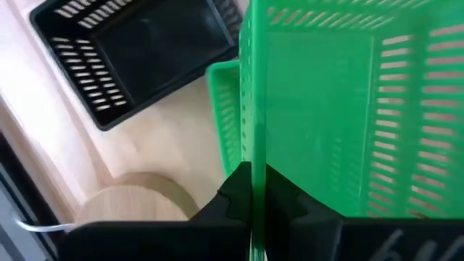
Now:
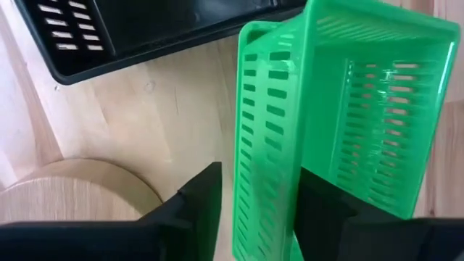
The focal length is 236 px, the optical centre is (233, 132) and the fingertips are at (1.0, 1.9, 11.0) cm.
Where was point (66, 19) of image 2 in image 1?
[100, 90]
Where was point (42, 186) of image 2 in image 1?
[109, 194]
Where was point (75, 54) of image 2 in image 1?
[108, 110]
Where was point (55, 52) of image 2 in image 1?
[96, 113]
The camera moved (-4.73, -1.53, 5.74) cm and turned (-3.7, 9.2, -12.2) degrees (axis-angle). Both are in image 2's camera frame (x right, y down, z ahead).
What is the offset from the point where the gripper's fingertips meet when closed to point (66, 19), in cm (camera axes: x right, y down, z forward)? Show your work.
Match in image 1: (100, 90)
Lens distortion: small
Corrected for the turn = (100, 90) rotated by (3.7, -9.2, 12.2) degrees = (58, 33)
Disparity in y = 33 - 19 = 14 px
Pixels from centre = 33 - 132 = -99 px
Depth = (focal length × move down - pixels from centre × move ahead) / disparity = (236 × (-1.53) - (-99) × 5.74) / 14 = (-361.08 - (-568.26)) / 14 = 207.18 / 14 = 14.8 cm
Right of the camera ≈ -10.7 cm
Down from the camera ≈ -7.2 cm
From the fingertips = (right, down, depth) - fingertips = (-10.7, -7.2, 14.8) - (1.0, 1.9, 11.0) = (-11.7, -9.1, 3.8) cm
Between the fingers? no
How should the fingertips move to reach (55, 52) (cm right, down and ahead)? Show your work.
Match in image 1: (96, 113)
Lens distortion: small
Corrected for the turn = (96, 113) rotated by (3.7, -9.2, 12.2) degrees = (48, 58)
Disparity in x = 48 - 55 = -7 px, too small to triangulate
Depth ≈ 13.0 cm
Right of the camera ≈ -10.0 cm
Down from the camera ≈ -4.5 cm
From the fingertips = (right, down, depth) - fingertips = (-10.0, -4.5, 13.0) - (1.0, 1.9, 11.0) = (-11.0, -6.4, 2.0) cm
Between the fingers? no
